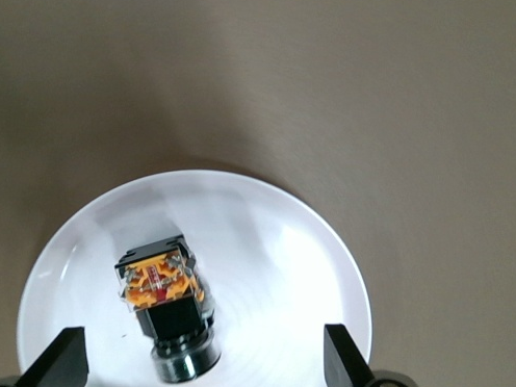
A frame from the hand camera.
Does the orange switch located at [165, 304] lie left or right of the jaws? Should be left.
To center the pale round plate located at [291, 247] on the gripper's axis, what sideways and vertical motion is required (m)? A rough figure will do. You'd move 0.04 m right and 0.02 m up.
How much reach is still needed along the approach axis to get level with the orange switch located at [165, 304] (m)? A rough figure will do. Something like 0.03 m.
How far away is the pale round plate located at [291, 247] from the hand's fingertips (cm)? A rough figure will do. Close to 7 cm.
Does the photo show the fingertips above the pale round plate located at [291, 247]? No.
